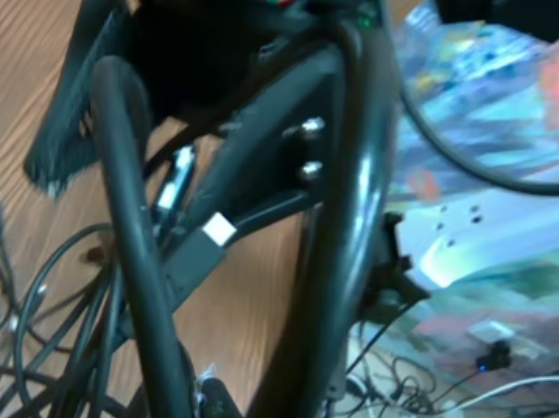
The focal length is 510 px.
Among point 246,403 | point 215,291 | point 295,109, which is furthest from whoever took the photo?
point 215,291

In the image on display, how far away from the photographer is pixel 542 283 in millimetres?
1467

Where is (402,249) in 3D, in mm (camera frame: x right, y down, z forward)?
(107, 36, 475)

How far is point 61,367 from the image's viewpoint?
1.377 ft

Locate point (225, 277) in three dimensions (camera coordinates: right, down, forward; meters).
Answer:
(-0.062, 0.078, 0.571)

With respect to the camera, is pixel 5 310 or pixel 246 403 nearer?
pixel 5 310

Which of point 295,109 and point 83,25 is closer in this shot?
point 295,109

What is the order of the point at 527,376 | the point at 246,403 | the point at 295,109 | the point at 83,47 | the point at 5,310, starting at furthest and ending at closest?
the point at 527,376 > the point at 246,403 > the point at 5,310 > the point at 83,47 > the point at 295,109

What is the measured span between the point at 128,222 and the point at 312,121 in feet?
0.349

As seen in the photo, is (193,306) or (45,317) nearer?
(45,317)

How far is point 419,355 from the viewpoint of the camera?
1855 millimetres

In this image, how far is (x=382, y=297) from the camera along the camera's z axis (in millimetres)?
485

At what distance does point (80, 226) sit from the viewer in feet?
1.633

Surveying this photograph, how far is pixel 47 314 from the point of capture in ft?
1.429

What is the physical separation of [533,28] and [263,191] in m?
0.155

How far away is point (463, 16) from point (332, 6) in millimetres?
87

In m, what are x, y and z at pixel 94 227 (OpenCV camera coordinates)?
(-0.192, 0.019, 0.504)

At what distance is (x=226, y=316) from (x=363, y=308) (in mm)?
146

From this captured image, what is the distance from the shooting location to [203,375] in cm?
49.6

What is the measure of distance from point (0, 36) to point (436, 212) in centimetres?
51.7

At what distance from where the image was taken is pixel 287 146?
0.174 metres

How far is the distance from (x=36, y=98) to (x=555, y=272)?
1.346 m

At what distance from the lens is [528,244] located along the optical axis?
17.10 inches
